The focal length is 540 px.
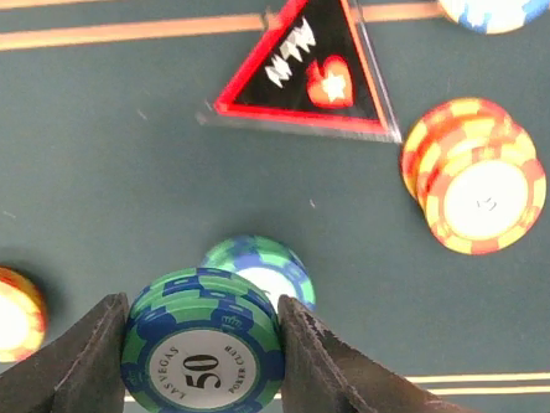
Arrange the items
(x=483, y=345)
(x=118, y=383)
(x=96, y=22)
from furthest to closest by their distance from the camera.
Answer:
(x=483, y=345)
(x=96, y=22)
(x=118, y=383)

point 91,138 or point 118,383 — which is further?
point 91,138

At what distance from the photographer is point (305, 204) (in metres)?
0.206

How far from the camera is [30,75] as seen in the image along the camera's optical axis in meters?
0.181

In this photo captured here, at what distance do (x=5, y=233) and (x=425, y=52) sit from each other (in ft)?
0.553

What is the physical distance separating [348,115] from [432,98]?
0.100 feet

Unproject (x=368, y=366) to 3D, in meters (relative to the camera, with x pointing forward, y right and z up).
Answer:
(0.097, 0.016, -0.029)

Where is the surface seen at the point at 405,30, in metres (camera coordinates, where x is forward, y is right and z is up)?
(0.185, 0.042, 0.057)

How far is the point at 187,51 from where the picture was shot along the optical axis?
183mm

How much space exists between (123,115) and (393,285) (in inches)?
4.89

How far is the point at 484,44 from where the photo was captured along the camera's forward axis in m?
0.189

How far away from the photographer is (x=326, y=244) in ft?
0.698

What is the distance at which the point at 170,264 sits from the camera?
21.2cm

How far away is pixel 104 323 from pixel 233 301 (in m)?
0.031

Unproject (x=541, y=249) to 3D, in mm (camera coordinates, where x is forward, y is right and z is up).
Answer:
(219, 102, -17)

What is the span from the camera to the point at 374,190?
20.6 cm

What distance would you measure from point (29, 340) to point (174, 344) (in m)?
0.110

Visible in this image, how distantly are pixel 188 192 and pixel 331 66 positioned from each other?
2.66 inches

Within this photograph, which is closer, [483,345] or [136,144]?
[136,144]

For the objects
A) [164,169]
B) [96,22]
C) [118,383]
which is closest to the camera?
[118,383]

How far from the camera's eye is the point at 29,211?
0.200m

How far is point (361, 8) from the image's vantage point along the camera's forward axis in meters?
0.180
